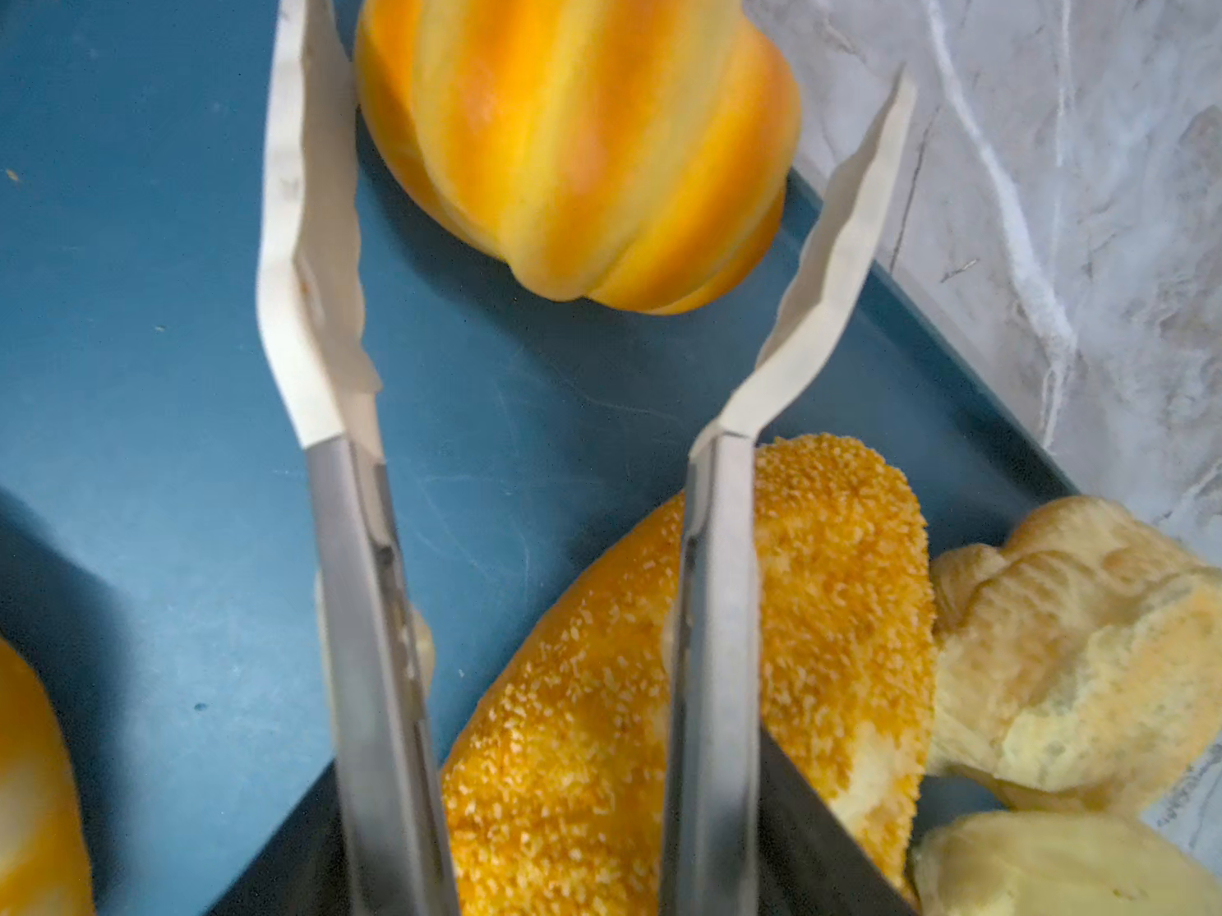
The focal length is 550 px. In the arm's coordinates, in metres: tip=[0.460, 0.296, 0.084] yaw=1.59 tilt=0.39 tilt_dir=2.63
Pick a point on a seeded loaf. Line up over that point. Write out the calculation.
Seeded loaf: at (552, 740)
Going straight down, the gripper lands at: (511, 590)
Error right in the image ≈ 0.004 m
Error up in the image ≈ -0.016 m
Image right, in the arm's axes = (cos(yaw), sin(yaw)) = (cos(1.59), sin(1.59)) = (-0.019, 1.000)
Image up, in the arm's axes = (-sin(yaw), cos(yaw)) = (-1.000, -0.019)
Move = error right × image right + error up × image up = 0.004 × (-0.019, 1.000) + (-0.016) × (-1.000, -0.019) = (0.016, 0.004) m
New position = tip + move = (0.460, 0.296) + (0.016, 0.004) = (0.476, 0.300) m
Distance to move = √(0.016² + 0.004²) = 0.016 m
Lined up already (within 0.02 m)? 0.016 < 0.02, so yes
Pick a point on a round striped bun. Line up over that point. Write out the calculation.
Round striped bun: at (578, 117)
Going straight down, the gripper lands at: (511, 590)
Error right in the image ≈ 0.005 m
Error up in the image ≈ 0.095 m
Image right, in the arm's axes = (cos(yaw), sin(yaw)) = (cos(1.59), sin(1.59)) = (-0.019, 1.000)
Image up, in the arm's axes = (-sin(yaw), cos(yaw)) = (-1.000, -0.019)
Move = error right × image right + error up × image up = 0.005 × (-0.019, 1.000) + 0.095 × (-1.000, -0.019) = (-0.095, 0.003) m
New position = tip + move = (0.460, 0.296) + (-0.095, 0.003) = (0.365, 0.299) m
Distance to move = √((-0.095)² + 0.003²) = 0.095 m
Lined up already (within 0.02 m)? 0.095 ≥ 0.02, so no
